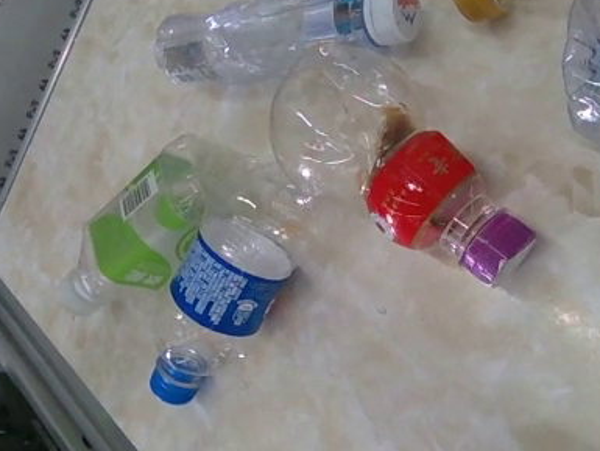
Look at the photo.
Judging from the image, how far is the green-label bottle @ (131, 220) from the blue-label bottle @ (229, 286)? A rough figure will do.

4 inches

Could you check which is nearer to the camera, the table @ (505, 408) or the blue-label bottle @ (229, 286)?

the table

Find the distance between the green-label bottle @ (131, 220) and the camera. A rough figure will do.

15 inches

